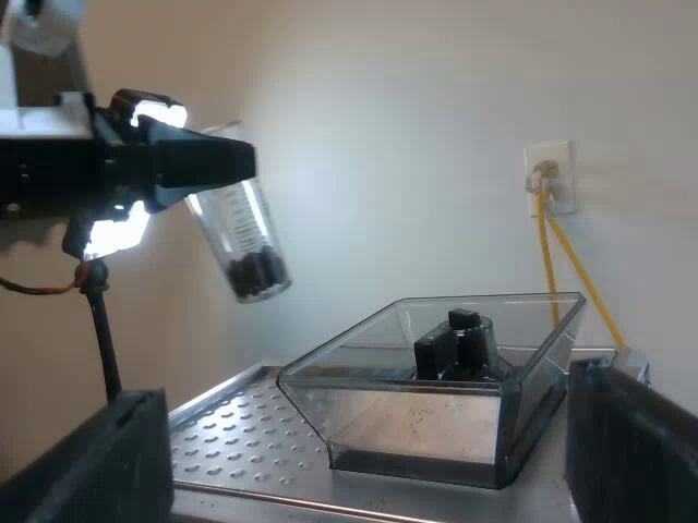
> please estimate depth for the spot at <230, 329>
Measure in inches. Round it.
58 in
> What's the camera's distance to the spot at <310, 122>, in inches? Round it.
50 in
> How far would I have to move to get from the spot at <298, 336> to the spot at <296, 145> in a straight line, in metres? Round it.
0.39 m
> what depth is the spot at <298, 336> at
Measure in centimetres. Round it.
138 cm
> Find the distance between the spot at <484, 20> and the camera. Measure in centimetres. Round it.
109 cm
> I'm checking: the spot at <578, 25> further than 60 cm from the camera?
Yes
